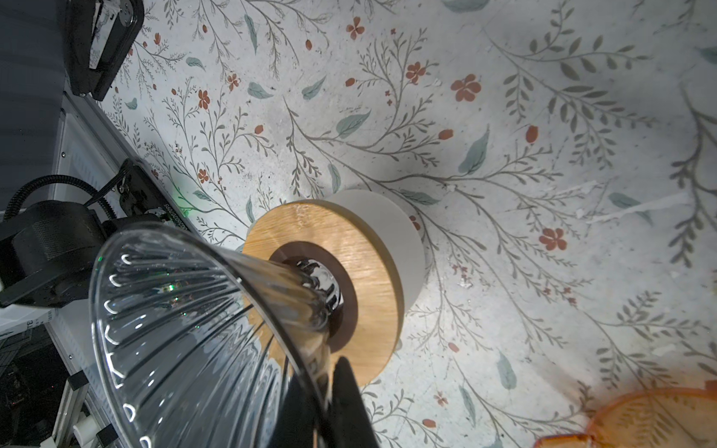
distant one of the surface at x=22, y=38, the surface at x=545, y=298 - The surface at x=22, y=38.
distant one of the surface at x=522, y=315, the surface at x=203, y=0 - The surface at x=203, y=0.
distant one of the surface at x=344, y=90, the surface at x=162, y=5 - The surface at x=162, y=5.
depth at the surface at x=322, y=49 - 23cm.
